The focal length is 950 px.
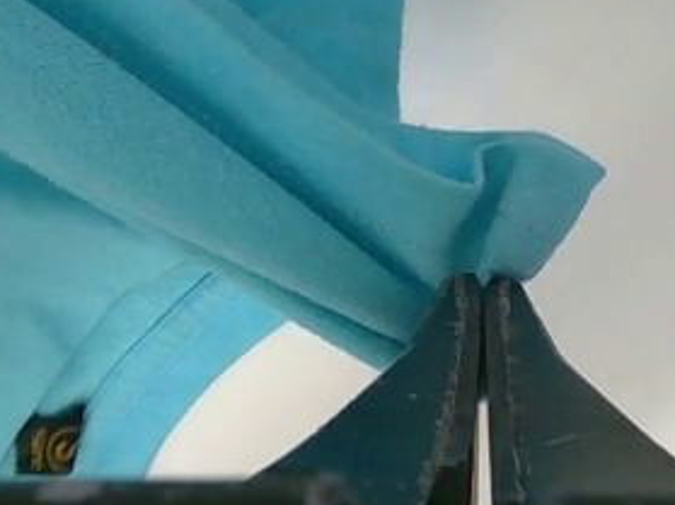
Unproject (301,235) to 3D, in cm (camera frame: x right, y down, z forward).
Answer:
(-0.6, -0.3, 16.2)

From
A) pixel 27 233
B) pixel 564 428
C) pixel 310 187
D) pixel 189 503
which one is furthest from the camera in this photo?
pixel 27 233

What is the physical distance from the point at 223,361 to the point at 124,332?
0.02 m

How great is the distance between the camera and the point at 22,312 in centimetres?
22.1

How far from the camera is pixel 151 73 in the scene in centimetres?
16.7

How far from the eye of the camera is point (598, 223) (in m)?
0.23

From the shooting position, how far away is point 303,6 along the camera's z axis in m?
0.19

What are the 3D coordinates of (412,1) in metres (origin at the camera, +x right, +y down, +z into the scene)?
(0.016, -0.054, 0.203)

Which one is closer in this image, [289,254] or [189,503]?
[189,503]

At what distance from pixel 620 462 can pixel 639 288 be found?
0.552 ft

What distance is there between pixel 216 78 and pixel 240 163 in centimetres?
1.5

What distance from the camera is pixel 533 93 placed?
0.21 metres

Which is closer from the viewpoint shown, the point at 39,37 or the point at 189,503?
the point at 189,503

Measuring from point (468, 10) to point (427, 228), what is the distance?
0.228 ft

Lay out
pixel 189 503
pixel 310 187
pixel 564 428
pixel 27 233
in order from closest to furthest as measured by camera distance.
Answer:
pixel 189 503 → pixel 564 428 → pixel 310 187 → pixel 27 233

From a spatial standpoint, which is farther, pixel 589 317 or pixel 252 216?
pixel 589 317

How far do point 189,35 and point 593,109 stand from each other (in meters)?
0.10

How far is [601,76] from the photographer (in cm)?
21.2

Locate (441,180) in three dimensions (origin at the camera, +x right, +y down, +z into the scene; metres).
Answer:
(0.018, -0.012, 0.157)

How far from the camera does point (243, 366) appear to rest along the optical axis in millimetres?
234

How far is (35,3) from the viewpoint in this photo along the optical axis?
0.17m

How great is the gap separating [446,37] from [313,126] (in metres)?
0.06

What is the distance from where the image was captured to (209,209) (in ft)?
0.54
